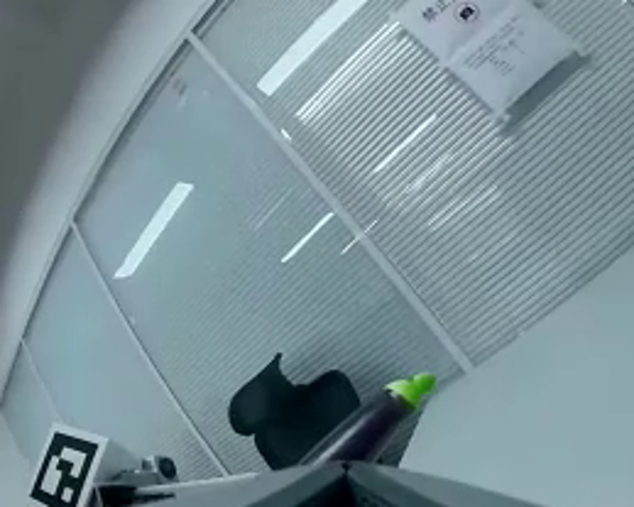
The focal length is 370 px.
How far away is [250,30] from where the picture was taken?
4.373 ft

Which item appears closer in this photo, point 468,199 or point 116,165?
point 468,199

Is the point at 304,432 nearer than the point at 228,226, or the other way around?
the point at 304,432

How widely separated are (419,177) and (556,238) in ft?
1.435

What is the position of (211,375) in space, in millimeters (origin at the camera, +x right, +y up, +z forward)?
(-442, -498, 1463)

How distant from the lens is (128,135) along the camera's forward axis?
64.30 inches

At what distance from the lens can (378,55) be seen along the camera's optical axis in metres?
1.121

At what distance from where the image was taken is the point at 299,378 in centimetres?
128.6

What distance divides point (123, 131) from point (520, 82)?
1625mm

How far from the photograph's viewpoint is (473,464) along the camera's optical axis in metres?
0.514

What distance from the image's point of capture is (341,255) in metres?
1.199

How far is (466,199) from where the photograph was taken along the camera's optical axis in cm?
102.1

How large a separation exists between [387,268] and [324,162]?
40.5 centimetres

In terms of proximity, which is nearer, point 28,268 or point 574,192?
point 574,192

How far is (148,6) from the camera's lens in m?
1.593

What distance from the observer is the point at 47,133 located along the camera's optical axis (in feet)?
6.438

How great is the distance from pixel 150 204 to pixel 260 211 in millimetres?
583

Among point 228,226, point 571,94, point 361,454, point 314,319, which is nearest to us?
point 361,454

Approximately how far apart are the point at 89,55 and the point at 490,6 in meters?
1.969

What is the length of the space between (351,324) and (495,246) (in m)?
0.519

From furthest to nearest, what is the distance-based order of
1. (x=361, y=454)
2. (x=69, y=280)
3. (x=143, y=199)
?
(x=69, y=280) > (x=143, y=199) > (x=361, y=454)

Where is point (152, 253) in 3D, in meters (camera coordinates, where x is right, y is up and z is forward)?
(-0.718, 0.007, 1.578)

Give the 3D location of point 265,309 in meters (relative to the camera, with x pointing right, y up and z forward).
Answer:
(-0.189, -0.203, 1.334)
